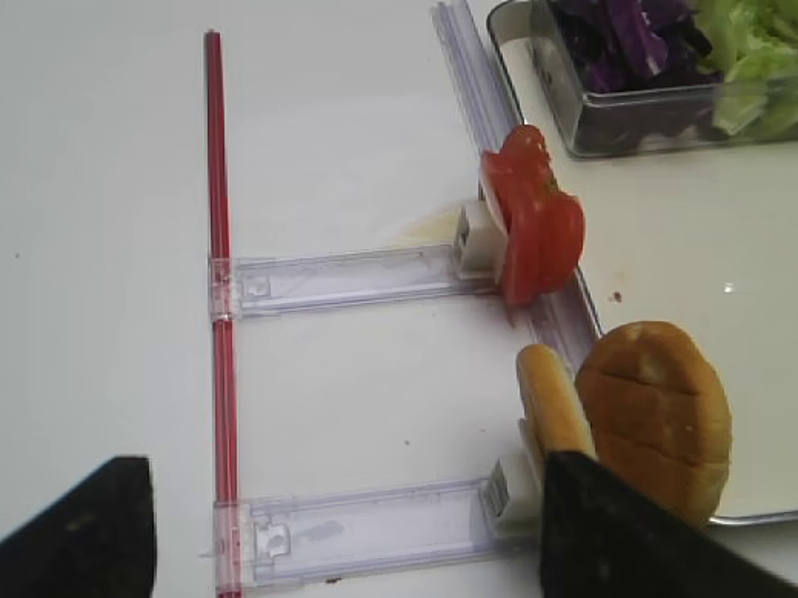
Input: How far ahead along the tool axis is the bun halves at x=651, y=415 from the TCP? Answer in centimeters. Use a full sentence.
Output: The axial distance from the jaws to the bun halves at x=651, y=415 is 15.0 centimeters.
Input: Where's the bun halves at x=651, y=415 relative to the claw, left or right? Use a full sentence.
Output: The side of the gripper that the bun halves at x=651, y=415 is on is the right.
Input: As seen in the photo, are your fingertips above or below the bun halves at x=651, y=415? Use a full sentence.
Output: In the photo, the fingertips are below the bun halves at x=651, y=415.
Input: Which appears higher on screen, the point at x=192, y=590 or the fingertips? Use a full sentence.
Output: In the 2D image, the fingertips appear higher than the point at x=192, y=590.
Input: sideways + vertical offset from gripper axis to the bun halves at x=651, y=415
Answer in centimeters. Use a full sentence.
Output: Move the gripper 11.6 centimeters to the right and 6.3 centimeters down.
